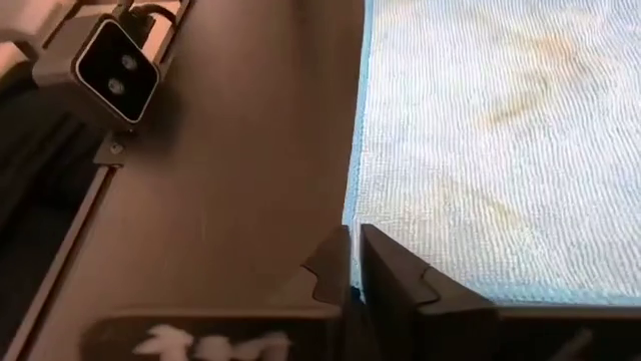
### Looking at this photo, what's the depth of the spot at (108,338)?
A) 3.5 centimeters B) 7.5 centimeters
A

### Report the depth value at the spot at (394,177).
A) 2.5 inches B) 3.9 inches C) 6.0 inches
C

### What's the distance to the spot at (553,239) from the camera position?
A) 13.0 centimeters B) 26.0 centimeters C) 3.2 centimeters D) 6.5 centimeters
A

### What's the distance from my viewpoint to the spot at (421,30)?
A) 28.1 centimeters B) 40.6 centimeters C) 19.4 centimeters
C

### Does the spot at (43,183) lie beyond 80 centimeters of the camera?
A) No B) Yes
A

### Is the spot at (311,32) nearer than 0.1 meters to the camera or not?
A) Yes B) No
B

